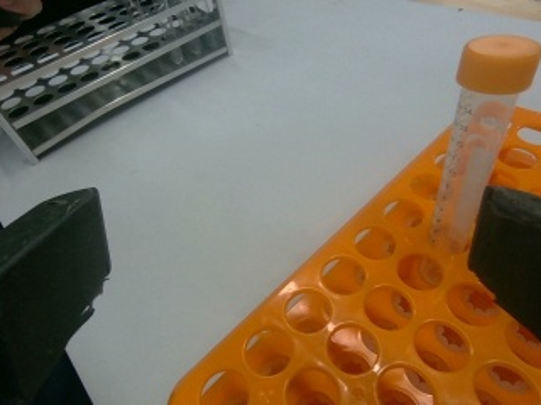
Of the rack near (98, 58) and the point at (78, 280), nearest the camera position is the point at (78, 280).
The distance from the camera to the point at (119, 375) comes out to 0.191 metres.
A string stretched from the rack near (98, 58) to the point at (425, 48) would measure 0.324 metres.
The vector from the point at (80, 291) to the point at (225, 113) has a length of 0.288 metres.
The vector from the point at (119, 375) to the point at (102, 255) has a length of 0.142 metres.
Weighing the point at (102, 255) against the point at (225, 113) for camera distance, the nearer is the point at (102, 255).
Of the point at (68, 367) and the point at (80, 291), the one in front from the camera's view is the point at (80, 291).
